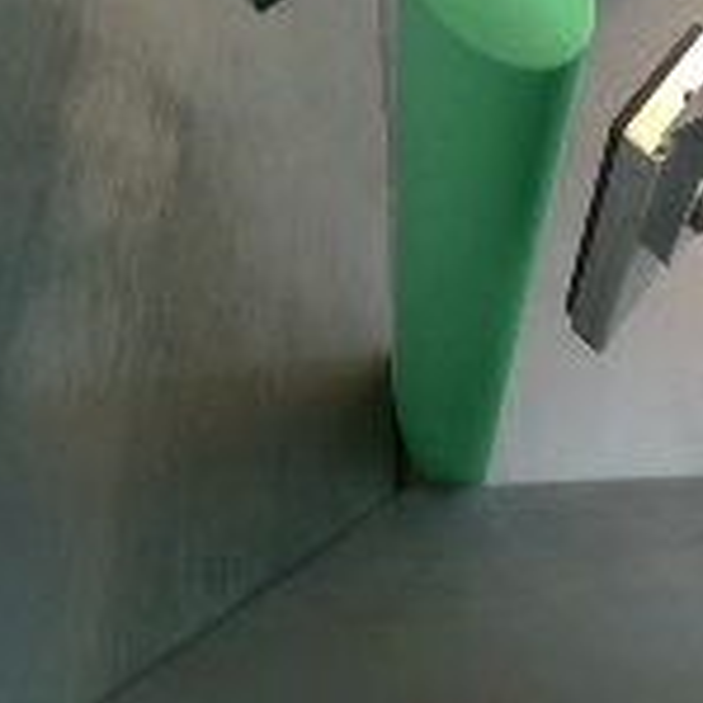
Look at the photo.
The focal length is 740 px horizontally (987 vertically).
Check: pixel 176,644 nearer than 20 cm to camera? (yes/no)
Yes.
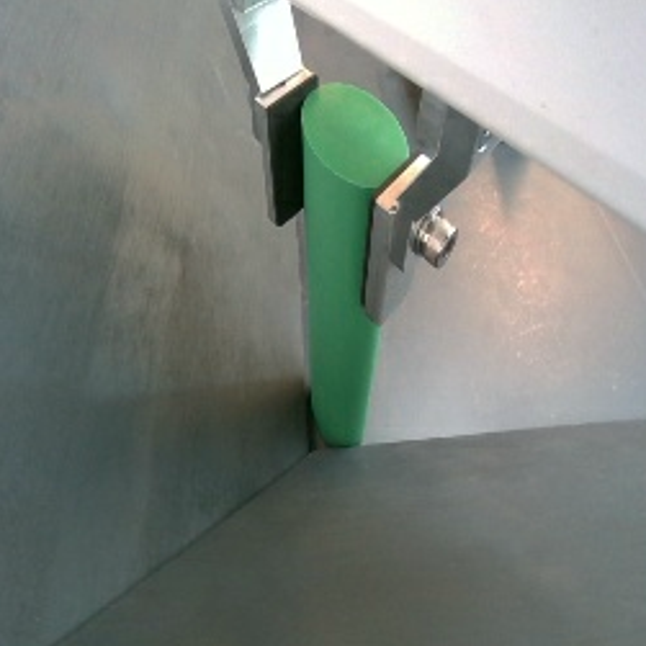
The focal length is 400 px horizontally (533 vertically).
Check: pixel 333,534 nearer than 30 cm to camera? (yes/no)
Yes.
